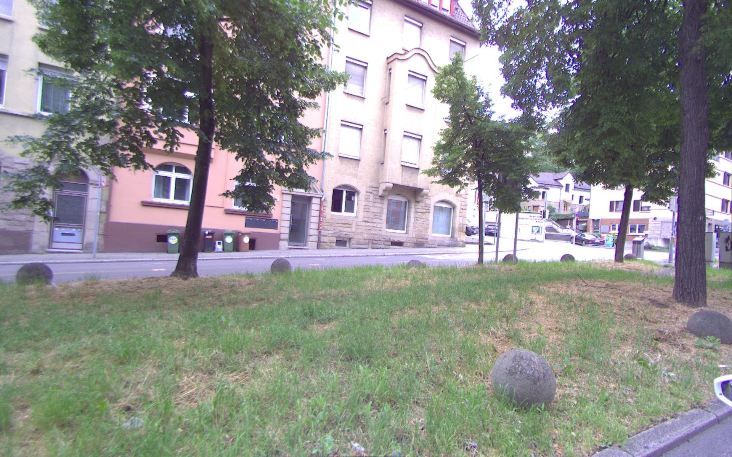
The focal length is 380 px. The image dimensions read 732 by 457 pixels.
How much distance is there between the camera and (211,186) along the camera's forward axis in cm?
1655

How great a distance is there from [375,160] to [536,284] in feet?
46.4

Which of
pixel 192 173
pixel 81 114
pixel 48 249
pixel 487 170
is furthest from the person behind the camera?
pixel 48 249

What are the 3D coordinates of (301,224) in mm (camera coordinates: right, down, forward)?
(-3569, -356, 19886)

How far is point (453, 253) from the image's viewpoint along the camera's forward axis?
18718 millimetres

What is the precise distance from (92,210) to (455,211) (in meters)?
18.6

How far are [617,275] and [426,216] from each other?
1397cm

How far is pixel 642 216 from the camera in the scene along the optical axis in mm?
49100

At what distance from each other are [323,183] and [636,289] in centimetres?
1449

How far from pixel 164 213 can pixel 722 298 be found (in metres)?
17.6

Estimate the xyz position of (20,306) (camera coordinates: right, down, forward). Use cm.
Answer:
(-429, 89, 461)

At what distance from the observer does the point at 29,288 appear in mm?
6111

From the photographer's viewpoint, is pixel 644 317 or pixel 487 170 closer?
pixel 644 317

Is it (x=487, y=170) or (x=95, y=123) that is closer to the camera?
(x=95, y=123)

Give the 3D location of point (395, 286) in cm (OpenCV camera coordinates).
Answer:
(49, 99, 699)

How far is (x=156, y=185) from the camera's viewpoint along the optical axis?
51.9 feet

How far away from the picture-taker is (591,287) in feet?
24.4

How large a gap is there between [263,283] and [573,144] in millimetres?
6937

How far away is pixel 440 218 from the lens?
24.0 meters

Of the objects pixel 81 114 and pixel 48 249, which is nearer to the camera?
pixel 81 114

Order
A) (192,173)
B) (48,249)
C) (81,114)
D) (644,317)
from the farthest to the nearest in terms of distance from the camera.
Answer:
(48,249) → (192,173) → (644,317) → (81,114)

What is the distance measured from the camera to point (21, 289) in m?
5.81

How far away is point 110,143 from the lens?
16.9 feet
